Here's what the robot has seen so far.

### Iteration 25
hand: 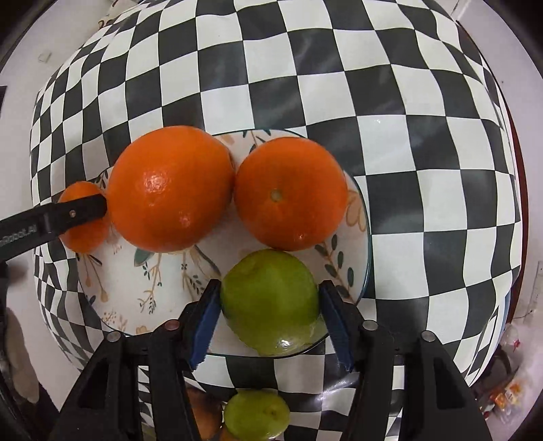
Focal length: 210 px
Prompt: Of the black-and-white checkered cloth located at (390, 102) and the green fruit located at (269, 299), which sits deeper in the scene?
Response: black-and-white checkered cloth

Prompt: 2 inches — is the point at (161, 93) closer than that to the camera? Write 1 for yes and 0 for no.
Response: 0

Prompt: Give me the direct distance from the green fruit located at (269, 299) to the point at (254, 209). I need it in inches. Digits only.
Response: 1.8

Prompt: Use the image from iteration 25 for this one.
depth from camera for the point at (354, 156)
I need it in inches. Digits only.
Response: 5.3


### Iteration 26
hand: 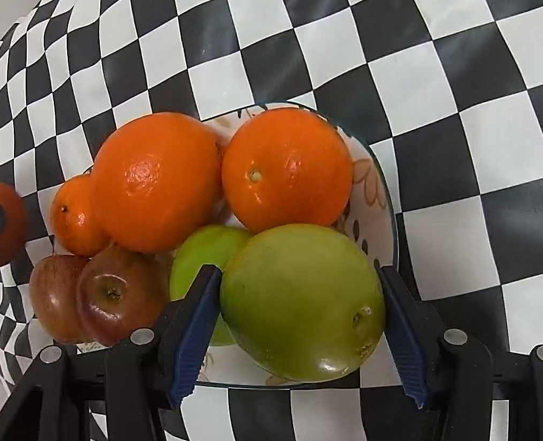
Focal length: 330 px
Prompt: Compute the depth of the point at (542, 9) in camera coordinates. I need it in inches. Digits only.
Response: 3.9

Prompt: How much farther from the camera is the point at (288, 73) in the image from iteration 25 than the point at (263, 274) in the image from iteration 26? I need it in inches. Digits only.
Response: 1.2


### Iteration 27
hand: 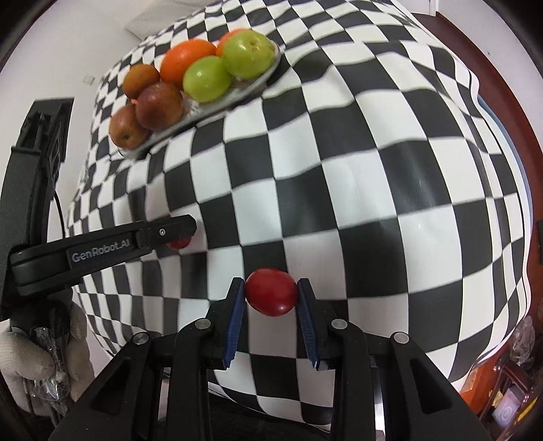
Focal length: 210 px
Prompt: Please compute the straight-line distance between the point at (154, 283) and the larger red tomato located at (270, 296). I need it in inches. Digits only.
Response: 6.8

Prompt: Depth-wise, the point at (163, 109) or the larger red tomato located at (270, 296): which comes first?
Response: larger red tomato located at (270, 296)

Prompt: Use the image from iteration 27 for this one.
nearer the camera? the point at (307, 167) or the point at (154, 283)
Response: point at (307, 167)

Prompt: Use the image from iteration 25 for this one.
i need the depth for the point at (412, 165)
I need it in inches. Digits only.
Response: 4.6

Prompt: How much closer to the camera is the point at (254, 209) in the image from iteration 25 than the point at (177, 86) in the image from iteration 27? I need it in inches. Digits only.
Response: 4.0

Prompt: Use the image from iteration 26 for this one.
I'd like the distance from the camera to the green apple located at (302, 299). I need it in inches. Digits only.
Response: 3.5

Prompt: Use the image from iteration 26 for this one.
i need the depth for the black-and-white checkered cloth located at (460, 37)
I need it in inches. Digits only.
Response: 5.1

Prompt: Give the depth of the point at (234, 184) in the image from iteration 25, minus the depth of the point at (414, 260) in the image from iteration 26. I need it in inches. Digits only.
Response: -1.0

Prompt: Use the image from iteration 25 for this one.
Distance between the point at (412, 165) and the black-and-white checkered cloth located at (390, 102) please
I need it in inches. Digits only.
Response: 2.0

